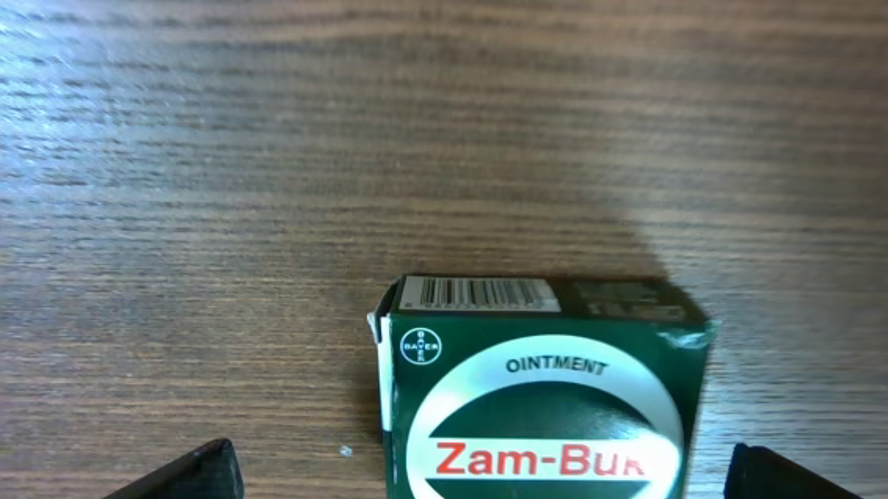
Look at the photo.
Operator: What forward advance puts the fingertips level with the green Zam-Buk box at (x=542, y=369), in mm? Tell me briefly.
Robot: 9 millimetres along the approach axis.
Operator: From the camera's perspective on the wrist, up or down to point at the green Zam-Buk box? Answer in a sentence.
Robot: Go up.
Operator: Tell me the sideways distance I'd have to cover to line up with the green Zam-Buk box. Measure in mm. Tell me briefly.
Robot: 9 millimetres right, more or less.
